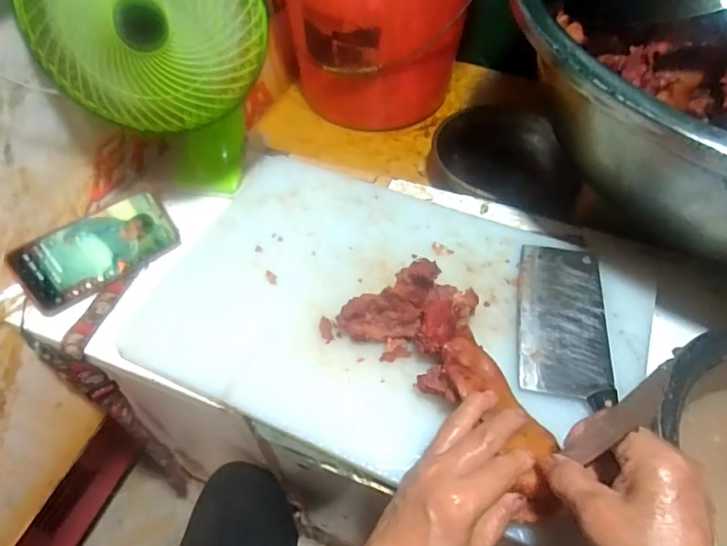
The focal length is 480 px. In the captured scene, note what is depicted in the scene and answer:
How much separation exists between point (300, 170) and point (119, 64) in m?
0.251

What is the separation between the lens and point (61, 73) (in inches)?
17.49

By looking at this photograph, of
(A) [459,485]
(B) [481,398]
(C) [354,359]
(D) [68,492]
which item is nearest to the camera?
(A) [459,485]

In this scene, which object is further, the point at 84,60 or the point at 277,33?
the point at 277,33

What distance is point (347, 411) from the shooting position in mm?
441

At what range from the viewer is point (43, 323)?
53.3 centimetres

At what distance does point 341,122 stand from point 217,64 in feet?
1.409

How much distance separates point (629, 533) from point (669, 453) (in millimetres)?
50

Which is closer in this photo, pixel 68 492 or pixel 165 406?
pixel 165 406

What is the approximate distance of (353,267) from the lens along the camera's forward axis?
53.8 cm

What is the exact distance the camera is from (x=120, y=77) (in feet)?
1.469

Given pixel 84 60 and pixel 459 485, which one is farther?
pixel 84 60

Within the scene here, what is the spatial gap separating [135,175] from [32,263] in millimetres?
195

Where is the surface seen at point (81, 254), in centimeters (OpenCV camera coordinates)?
(-31.2, -2.0, 53.6)

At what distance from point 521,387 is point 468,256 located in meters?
0.163

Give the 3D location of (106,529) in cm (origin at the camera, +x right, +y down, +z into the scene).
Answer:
(-53.3, 53.2, 100.3)

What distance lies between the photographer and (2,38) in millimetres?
455

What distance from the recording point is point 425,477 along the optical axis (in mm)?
329

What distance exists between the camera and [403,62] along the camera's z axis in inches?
29.35

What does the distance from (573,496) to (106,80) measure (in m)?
0.504

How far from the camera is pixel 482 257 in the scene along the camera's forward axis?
0.548 metres

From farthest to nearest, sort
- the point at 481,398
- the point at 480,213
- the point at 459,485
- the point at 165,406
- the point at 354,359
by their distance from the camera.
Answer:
the point at 165,406
the point at 480,213
the point at 354,359
the point at 481,398
the point at 459,485

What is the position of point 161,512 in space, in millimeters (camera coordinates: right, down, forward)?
(-430, 511, 1031)
